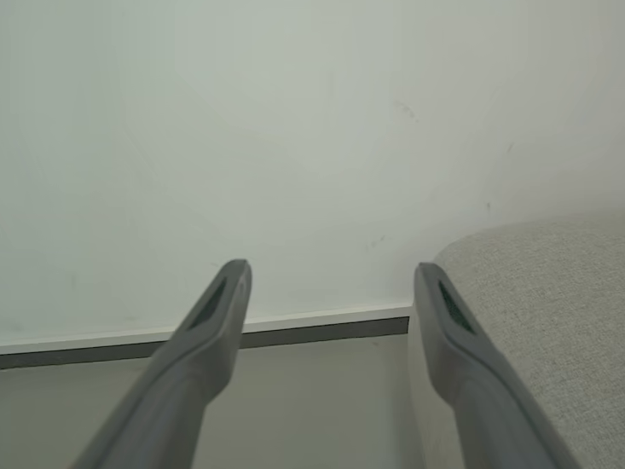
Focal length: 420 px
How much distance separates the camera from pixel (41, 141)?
around 686 millimetres
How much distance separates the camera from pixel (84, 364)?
around 896 millimetres
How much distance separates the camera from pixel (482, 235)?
around 453 millimetres
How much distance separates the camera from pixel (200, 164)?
around 687 millimetres
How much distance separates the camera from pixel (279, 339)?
around 842 millimetres
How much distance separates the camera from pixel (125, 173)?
around 702 millimetres
